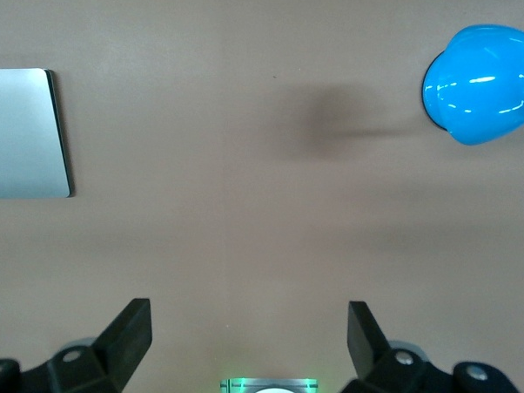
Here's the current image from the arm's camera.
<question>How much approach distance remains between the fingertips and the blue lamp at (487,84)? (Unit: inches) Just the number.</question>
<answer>6.1</answer>
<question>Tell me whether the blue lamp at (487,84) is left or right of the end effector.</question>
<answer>right</answer>
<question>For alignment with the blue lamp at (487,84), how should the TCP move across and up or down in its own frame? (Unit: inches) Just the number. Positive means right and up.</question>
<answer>8.1, 5.3</answer>
